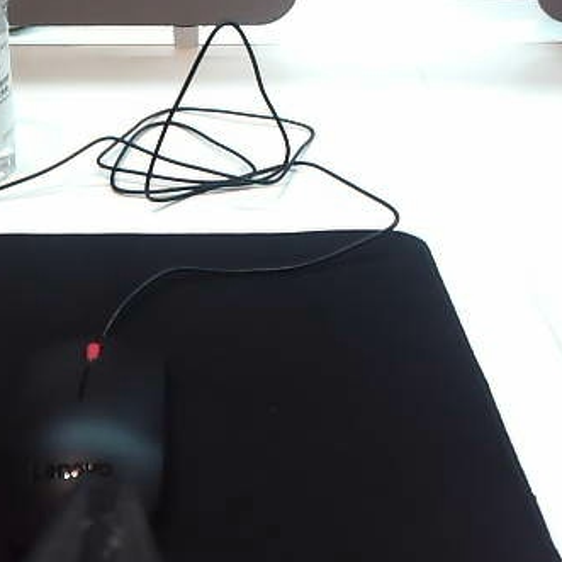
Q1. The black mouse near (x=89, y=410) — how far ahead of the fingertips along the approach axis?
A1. 129 millimetres

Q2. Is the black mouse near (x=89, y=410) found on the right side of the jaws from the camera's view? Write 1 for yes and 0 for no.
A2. 0

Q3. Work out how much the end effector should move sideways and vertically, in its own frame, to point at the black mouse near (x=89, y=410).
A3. 26 millimetres to the left / 118 millimetres down

